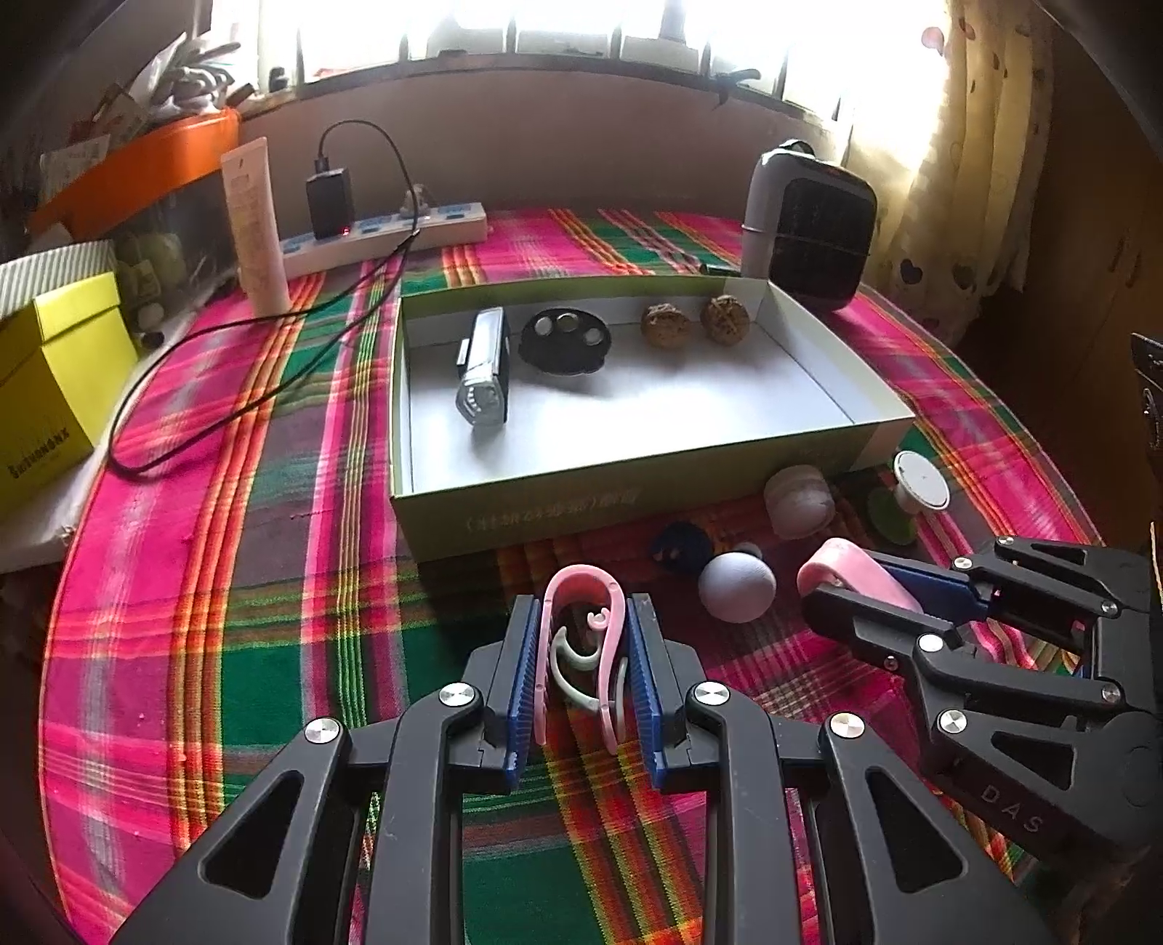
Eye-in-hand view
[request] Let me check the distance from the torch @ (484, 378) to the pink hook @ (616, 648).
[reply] approximately 0.120 m
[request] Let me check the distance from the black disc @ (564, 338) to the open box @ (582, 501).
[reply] approximately 0.107 m
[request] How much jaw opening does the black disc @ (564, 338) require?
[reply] approximately 0.046 m
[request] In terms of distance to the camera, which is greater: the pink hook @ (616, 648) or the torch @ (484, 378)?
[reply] the torch
